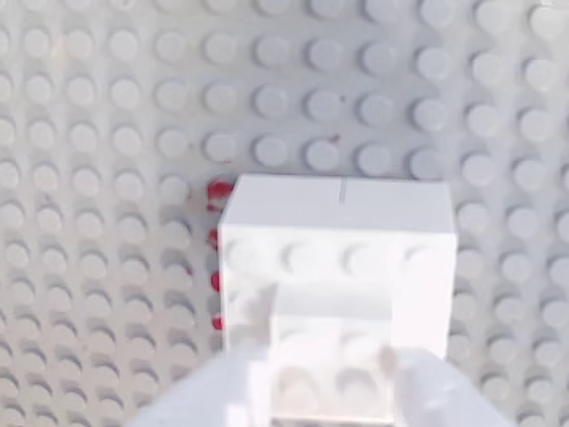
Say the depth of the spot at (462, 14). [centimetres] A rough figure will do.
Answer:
12 cm
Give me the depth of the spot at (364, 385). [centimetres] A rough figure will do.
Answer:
12 cm
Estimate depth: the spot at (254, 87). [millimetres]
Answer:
135 mm
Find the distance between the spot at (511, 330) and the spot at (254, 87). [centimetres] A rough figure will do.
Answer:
6 cm
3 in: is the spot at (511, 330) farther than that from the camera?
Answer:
Yes
